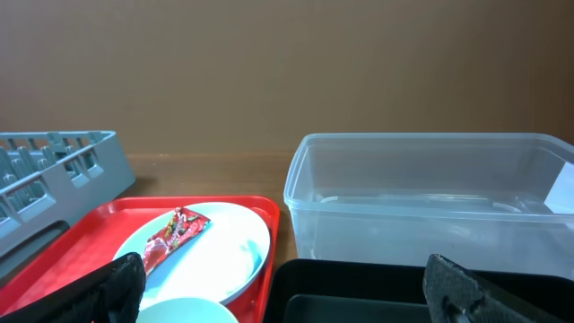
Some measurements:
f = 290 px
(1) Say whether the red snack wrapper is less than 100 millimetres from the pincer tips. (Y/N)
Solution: N
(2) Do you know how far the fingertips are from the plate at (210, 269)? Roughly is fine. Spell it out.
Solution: Two hundred seventy-one millimetres
